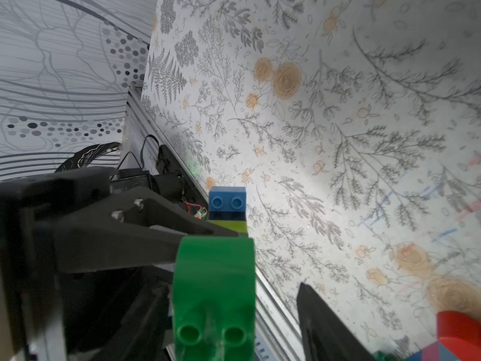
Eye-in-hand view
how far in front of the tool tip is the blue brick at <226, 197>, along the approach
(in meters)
0.069 m.
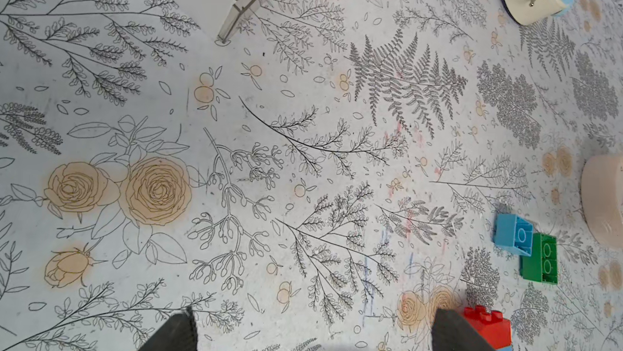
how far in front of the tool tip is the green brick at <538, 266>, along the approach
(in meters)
0.186 m.
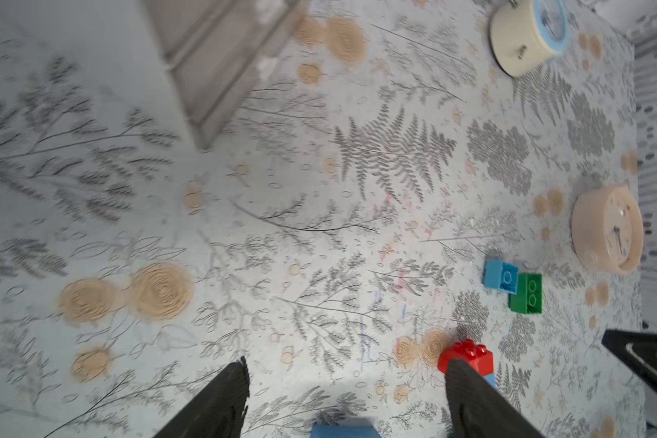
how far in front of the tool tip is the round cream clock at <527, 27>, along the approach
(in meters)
0.302 m.
